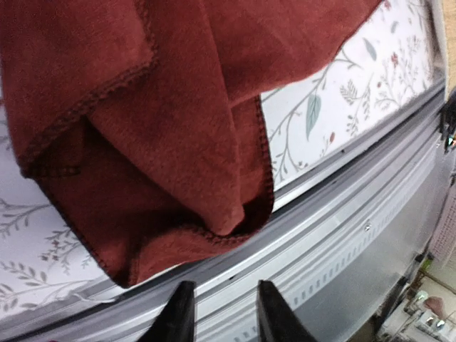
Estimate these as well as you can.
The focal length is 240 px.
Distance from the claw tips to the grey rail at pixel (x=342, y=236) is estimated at 0.19 metres.
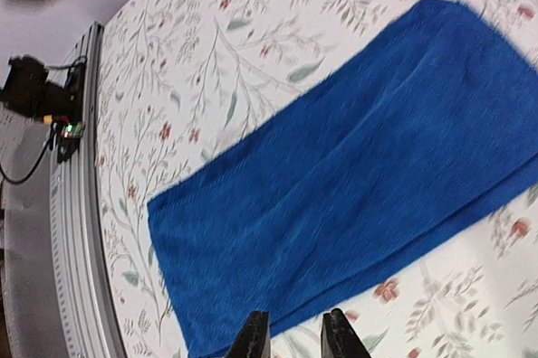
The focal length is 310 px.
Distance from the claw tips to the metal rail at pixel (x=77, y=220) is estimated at 0.40 metres.
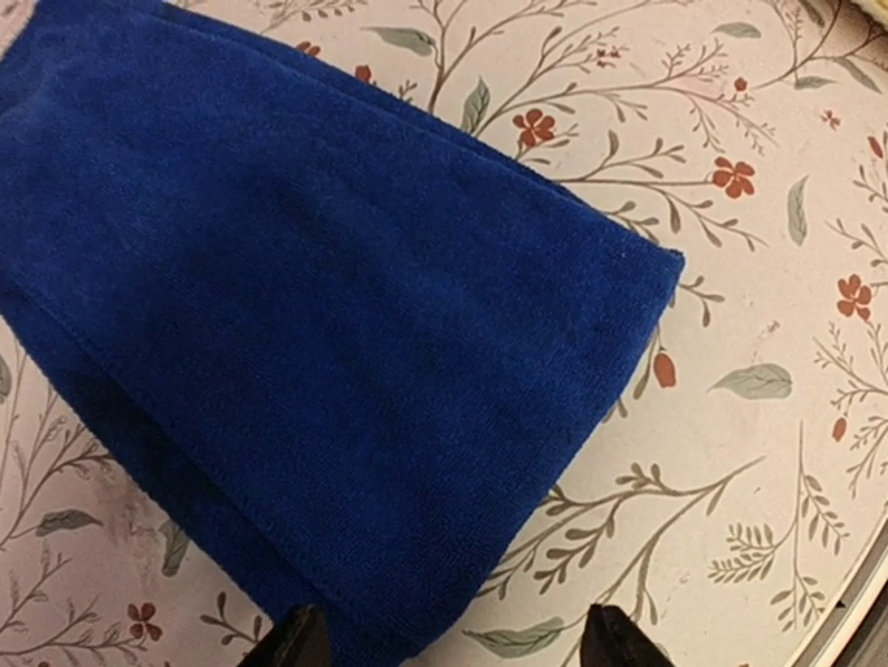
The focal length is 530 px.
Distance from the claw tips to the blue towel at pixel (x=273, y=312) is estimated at 0.10 metres.
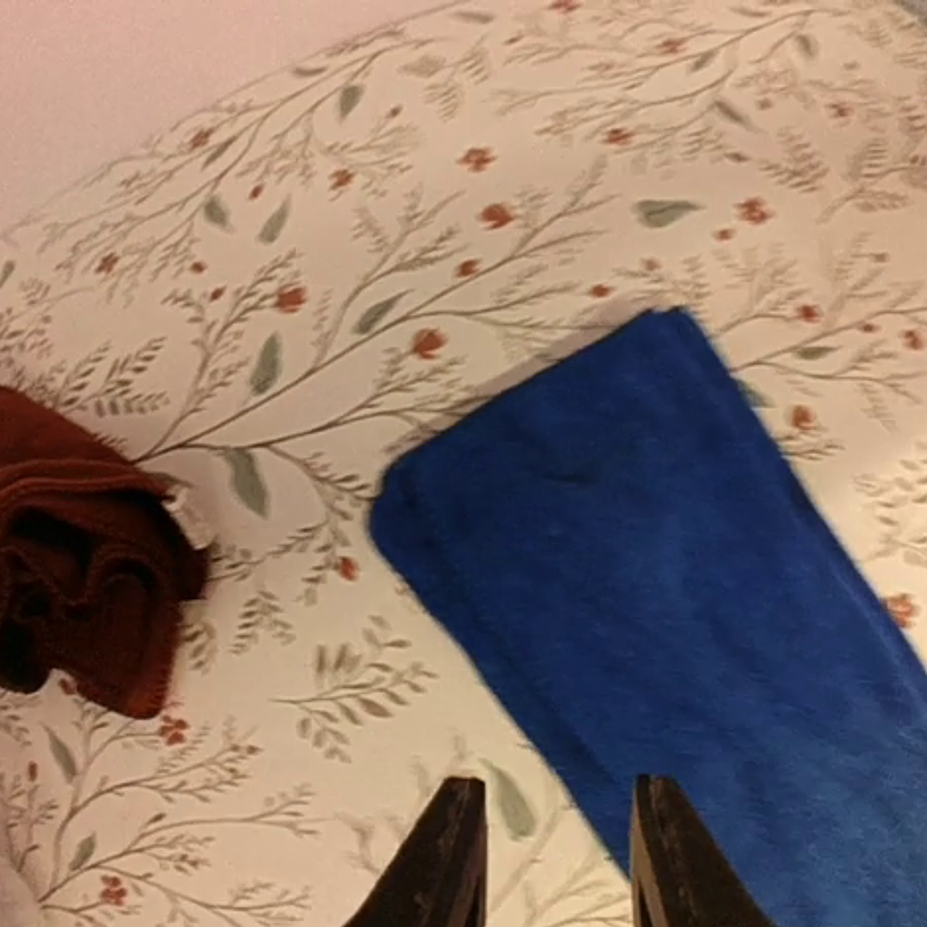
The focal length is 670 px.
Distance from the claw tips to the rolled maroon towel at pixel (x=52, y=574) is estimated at 0.23 metres.
